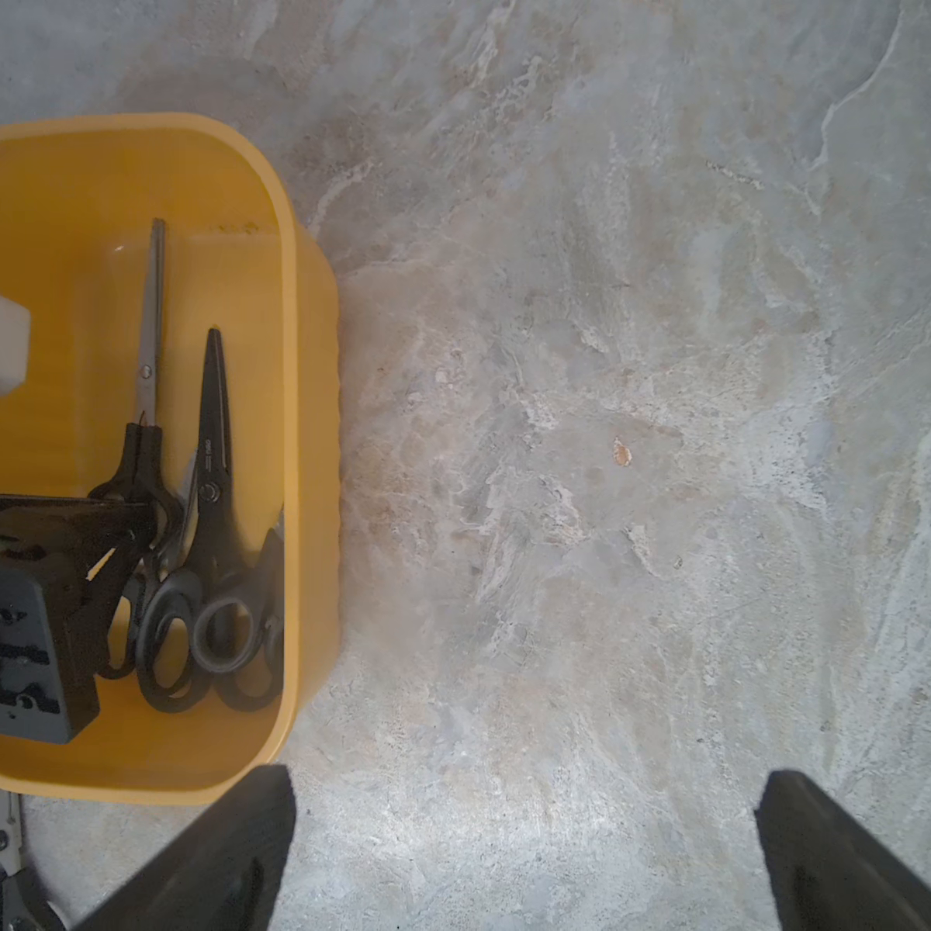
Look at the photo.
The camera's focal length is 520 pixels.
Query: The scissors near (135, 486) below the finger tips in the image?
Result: No.
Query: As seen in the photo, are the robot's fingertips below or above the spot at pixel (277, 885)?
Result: Above.
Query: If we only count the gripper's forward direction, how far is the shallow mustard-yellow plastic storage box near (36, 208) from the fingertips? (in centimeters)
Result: 19.4 centimeters.
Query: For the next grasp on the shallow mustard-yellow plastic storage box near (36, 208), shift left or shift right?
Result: Left.
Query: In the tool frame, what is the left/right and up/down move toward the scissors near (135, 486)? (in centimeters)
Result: Left by 19.3 centimeters, down by 2.4 centimeters.
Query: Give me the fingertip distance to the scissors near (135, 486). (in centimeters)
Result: 25.6 centimeters.
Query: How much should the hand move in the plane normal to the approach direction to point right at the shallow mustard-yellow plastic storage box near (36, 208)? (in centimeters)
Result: Left by 21.6 centimeters, up by 9.0 centimeters.
